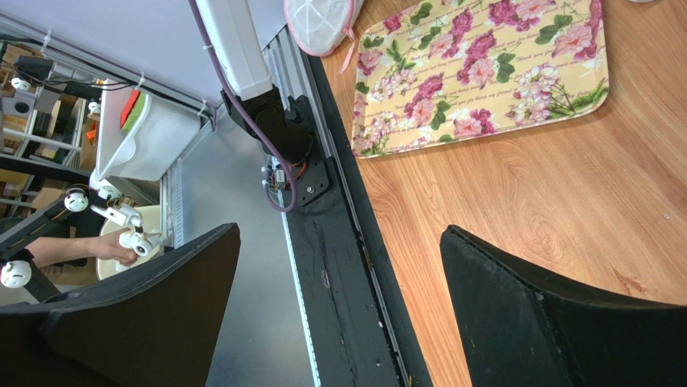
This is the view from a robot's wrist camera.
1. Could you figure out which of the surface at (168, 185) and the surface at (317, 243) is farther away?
surface at (168, 185)
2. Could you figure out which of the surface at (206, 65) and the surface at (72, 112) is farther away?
surface at (72, 112)
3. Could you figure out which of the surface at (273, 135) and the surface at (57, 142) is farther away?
surface at (57, 142)
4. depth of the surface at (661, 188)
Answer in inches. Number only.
10.9
